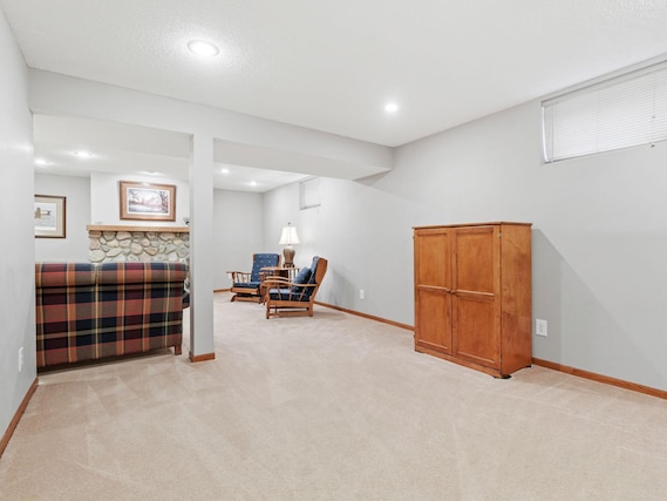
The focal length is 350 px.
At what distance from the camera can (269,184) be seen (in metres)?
7.62

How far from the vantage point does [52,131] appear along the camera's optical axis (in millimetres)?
3369

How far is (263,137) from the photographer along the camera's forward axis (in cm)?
373

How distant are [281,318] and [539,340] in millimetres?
3378

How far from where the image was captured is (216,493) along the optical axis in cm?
155

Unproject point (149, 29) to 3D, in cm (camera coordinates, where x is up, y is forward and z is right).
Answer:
(138, 225, -115)

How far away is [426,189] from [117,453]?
3.79m

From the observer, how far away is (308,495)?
1517 millimetres

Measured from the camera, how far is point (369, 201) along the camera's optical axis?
5.23 metres

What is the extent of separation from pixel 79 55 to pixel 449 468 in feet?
11.6

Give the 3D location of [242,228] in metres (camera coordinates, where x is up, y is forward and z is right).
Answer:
(0.53, 8.50, -2.18)

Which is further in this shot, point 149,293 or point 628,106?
point 149,293

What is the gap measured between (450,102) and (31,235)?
3.69 meters

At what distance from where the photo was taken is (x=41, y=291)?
2.98 m

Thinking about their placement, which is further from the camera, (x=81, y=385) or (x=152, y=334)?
(x=152, y=334)

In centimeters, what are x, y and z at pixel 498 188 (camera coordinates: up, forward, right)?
(63, 350, 167)

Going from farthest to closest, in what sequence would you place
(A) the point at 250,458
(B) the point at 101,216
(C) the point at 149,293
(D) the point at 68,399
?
(B) the point at 101,216, (C) the point at 149,293, (D) the point at 68,399, (A) the point at 250,458

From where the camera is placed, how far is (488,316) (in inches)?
117

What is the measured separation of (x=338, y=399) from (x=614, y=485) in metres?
1.54

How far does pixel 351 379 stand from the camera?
2.84 metres

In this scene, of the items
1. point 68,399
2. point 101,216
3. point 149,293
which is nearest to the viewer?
point 68,399

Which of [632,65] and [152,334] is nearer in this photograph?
[632,65]

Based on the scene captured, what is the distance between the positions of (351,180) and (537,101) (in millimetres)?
2865
